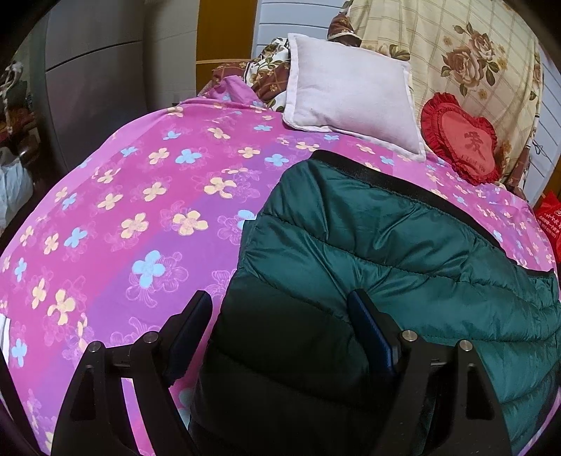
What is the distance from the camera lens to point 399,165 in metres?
0.40

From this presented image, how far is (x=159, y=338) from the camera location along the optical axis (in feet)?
0.21

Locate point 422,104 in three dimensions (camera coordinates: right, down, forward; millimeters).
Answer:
(521, -482, 553)

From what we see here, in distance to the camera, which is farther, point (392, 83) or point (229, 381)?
point (392, 83)

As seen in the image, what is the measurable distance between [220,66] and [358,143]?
0.55 meters

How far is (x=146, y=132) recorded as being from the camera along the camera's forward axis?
13.27 inches

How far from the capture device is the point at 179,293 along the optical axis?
16.5cm

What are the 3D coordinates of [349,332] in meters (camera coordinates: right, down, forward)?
(0.036, 0.051, 0.101)

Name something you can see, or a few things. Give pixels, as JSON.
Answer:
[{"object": "jacket", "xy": [403, 246]}]

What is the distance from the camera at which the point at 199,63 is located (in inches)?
31.28

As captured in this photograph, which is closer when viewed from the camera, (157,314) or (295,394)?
(295,394)

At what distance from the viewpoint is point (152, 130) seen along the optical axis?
1.122ft

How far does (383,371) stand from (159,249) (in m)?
0.21

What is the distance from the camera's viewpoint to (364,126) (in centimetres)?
44.9

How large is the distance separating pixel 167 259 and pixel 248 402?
0.16 meters

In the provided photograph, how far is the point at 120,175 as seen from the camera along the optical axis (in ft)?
0.88

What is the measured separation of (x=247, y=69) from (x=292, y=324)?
0.77 m

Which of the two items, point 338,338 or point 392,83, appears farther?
point 392,83
